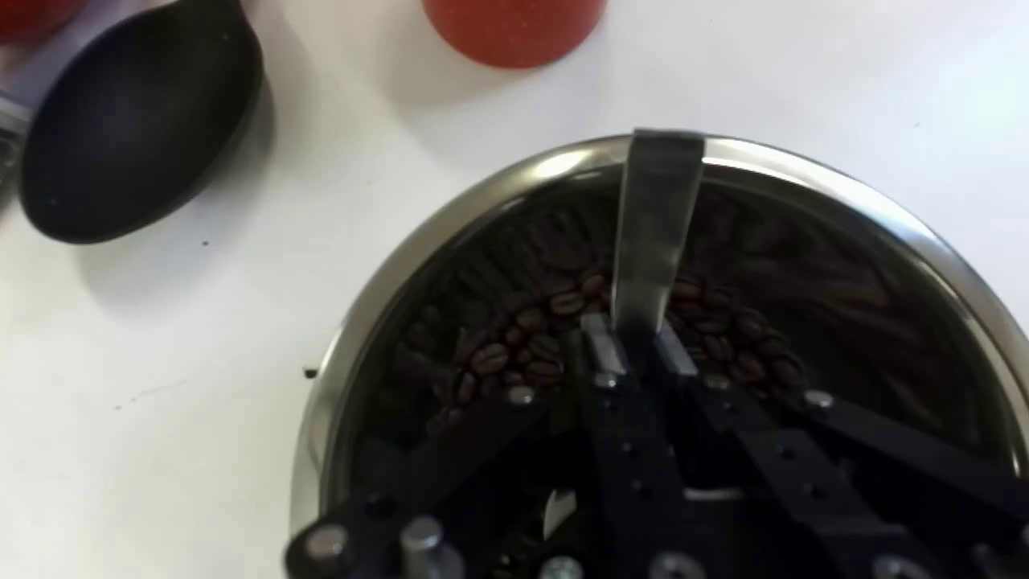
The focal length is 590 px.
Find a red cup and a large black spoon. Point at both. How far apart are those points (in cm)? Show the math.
Red cup: pixel (509, 33), depth ≈ 22.2 cm
Large black spoon: pixel (145, 111), depth ≈ 22.4 cm
Offset across the image ≈ 14.1 cm
Depth offset = 22.4 - 22.2 = 0.2 cm
Straight-line distance = √(offset across the image² + depth offset²) = √(14.1² + 0.2²) = 14.1 cm
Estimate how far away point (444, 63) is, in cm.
25.4
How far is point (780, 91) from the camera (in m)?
0.247
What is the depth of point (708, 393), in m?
0.126
